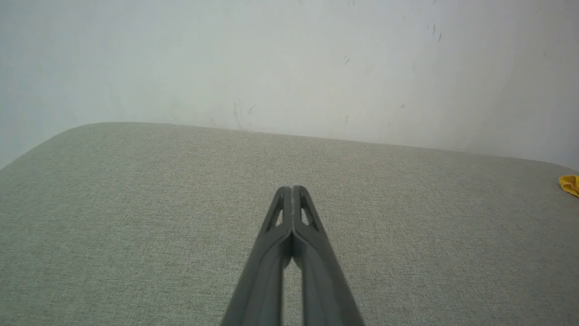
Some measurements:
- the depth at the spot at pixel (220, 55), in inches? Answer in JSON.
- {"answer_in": 20.8}
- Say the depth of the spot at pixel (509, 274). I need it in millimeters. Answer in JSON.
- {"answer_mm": 226}
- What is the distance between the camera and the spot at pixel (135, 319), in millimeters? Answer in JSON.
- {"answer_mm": 185}
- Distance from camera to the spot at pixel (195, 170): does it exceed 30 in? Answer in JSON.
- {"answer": false}
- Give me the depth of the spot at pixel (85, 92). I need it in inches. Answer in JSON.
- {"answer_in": 23.1}
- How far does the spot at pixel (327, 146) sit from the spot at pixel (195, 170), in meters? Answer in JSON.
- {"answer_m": 0.212}
